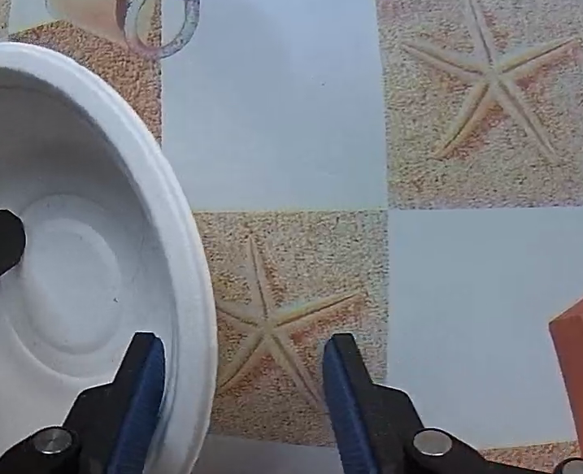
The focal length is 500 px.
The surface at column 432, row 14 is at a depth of 12.3 cm.
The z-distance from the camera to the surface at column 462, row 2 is 12.1 cm.
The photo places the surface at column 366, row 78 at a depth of 12.8 cm.
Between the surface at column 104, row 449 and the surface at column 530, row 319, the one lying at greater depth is the surface at column 530, row 319.
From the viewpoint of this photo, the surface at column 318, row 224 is 13.4 cm away.
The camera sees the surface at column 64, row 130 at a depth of 12.9 cm.
